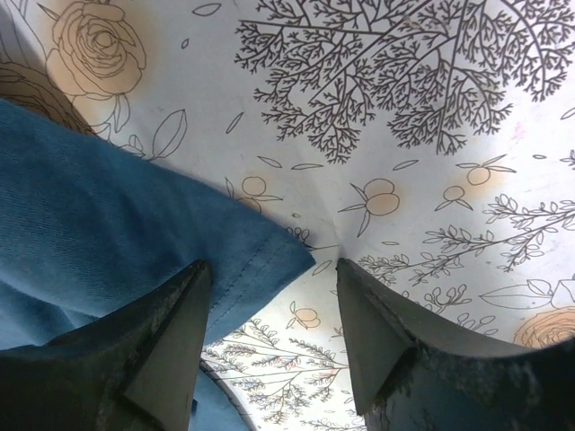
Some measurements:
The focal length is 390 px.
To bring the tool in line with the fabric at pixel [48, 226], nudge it left.
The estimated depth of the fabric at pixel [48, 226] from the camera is 114 millimetres.
